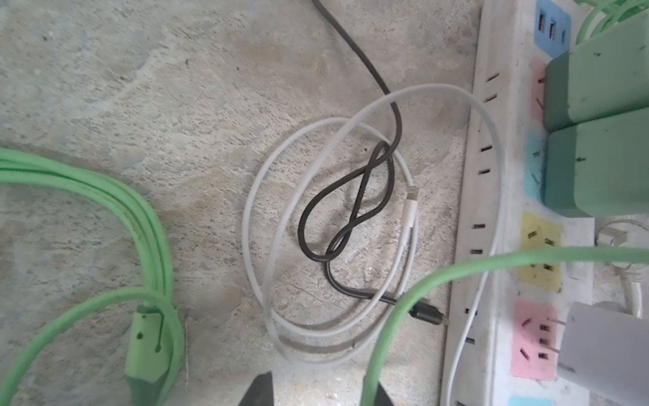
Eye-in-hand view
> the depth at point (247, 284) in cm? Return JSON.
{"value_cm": 12.9}
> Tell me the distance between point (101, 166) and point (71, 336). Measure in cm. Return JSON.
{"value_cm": 5.7}
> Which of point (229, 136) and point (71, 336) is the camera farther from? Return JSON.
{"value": "point (229, 136)"}
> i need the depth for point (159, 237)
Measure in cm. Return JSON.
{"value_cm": 11.4}
